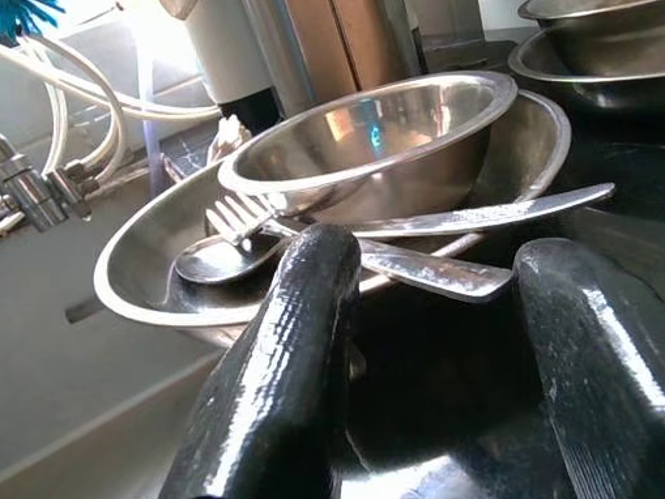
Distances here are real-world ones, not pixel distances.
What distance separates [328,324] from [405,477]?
6.2 centimetres

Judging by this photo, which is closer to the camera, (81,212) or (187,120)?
(81,212)

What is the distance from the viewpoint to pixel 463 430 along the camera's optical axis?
11.9cm

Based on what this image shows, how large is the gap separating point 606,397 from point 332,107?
0.721 ft

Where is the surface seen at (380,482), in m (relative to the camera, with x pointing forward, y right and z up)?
(0.115, 0.011, -0.051)

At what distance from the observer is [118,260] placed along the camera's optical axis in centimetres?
21.3

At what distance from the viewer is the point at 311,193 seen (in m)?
0.186

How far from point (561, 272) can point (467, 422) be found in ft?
0.187

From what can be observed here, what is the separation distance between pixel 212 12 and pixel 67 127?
0.187m

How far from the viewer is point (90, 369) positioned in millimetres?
540

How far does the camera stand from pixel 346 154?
25.0 cm

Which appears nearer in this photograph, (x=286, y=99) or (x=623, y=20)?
(x=623, y=20)

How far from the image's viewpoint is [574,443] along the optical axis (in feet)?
0.240

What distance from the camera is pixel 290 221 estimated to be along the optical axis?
200mm

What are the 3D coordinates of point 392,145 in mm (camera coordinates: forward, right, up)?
(243, 28, 49)

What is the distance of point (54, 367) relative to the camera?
0.525 meters

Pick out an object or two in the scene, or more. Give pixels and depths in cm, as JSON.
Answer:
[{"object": "fork", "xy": [239, 218], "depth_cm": 24.9}, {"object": "knife", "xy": [494, 212], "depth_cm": 13.9}, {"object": "steel plate", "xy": [143, 272], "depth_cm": 22.3}, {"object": "steel bowl", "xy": [363, 143], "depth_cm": 24.7}]

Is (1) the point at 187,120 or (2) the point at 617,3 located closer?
(2) the point at 617,3
